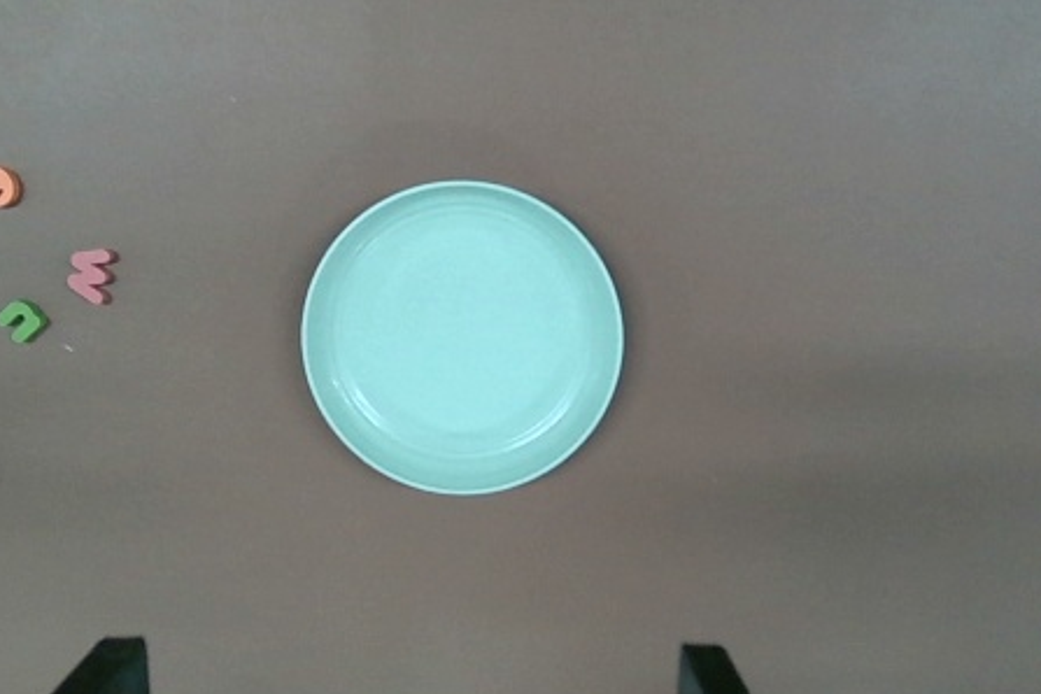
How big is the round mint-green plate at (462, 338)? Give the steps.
Physical size ≈ 20.0 cm
Opposite edges: (301, 337), (622, 337)
Size in the image = 622 - 301 = 321 px
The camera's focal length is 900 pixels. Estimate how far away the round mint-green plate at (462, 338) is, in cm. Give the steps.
Depth = focal length · physical size / size in the image = 900 · 20.0 / 321 = 56.1 cm
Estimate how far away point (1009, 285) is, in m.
0.563
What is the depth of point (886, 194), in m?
0.555
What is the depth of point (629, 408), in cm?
58.7
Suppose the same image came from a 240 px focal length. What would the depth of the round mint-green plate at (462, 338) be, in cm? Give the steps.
Depth = focal length · physical size / size in the image = 240 · 20.0 / 321 = 15.0 cm
